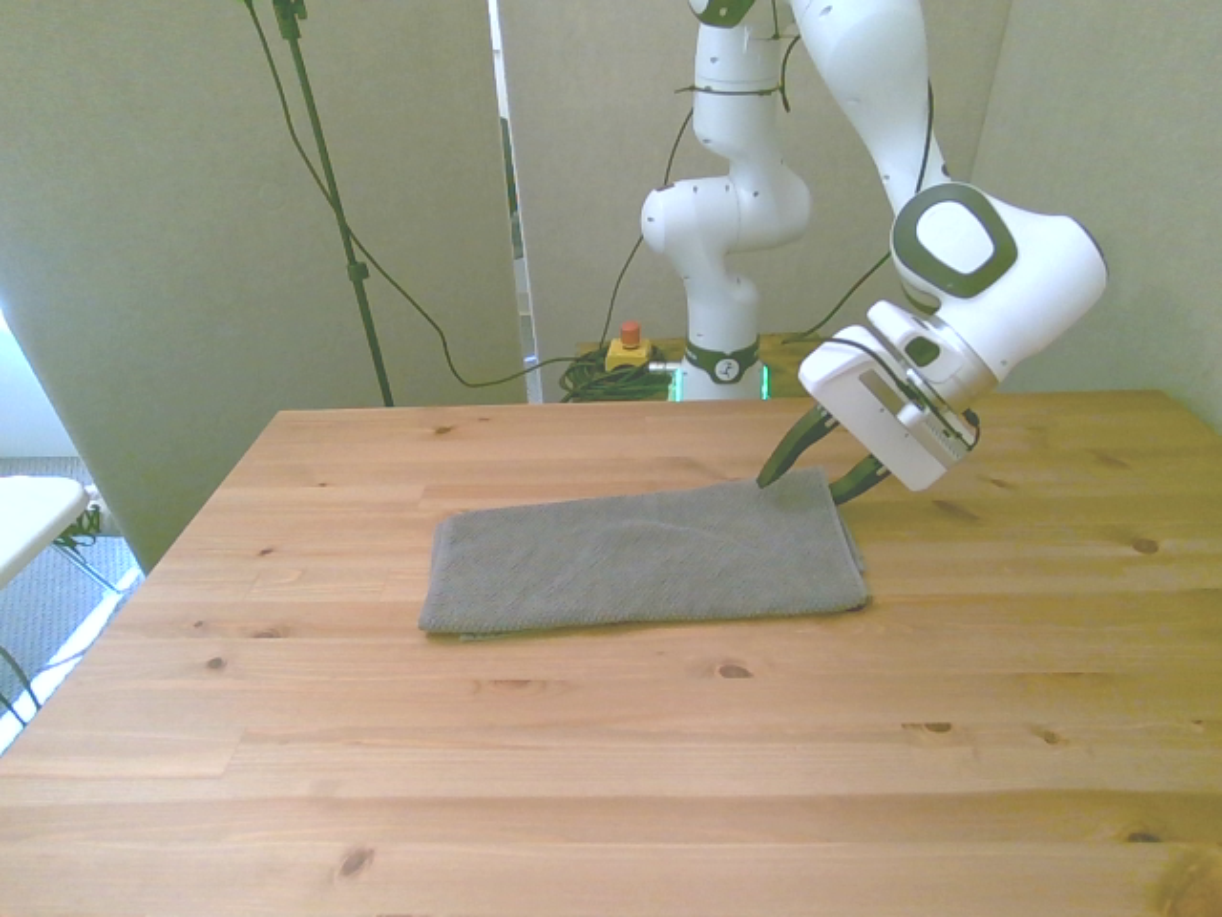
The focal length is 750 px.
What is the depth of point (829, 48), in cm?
70.5
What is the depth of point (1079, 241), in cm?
61.7
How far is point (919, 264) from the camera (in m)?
0.661
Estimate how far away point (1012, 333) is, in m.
0.638
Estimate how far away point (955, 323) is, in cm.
65.4
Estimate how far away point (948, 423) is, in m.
0.710
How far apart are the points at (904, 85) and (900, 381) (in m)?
0.299
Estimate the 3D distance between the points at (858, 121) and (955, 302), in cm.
23.8
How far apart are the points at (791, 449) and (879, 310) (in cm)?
14.8
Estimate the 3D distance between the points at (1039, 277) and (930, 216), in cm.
10.3
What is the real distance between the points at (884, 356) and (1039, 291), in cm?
13.3
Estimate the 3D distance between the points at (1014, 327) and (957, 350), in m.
0.048
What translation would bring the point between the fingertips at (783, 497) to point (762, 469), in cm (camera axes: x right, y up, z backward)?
-2.6, 2.9, 2.4
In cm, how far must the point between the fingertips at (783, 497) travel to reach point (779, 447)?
6.1
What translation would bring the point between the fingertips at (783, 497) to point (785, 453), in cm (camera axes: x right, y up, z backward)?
-0.9, 4.4, 4.5
